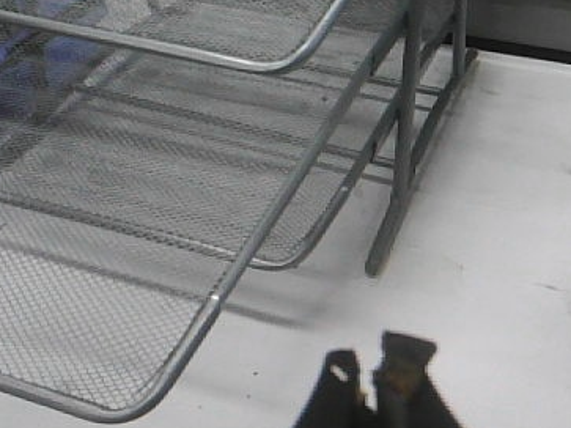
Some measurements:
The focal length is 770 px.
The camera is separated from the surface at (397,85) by 480 millimetres.
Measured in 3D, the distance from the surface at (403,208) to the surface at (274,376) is 142 millimetres.
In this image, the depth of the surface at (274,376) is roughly 407 millimetres.
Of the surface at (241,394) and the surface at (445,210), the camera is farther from the surface at (445,210).
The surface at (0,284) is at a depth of 476 millimetres.
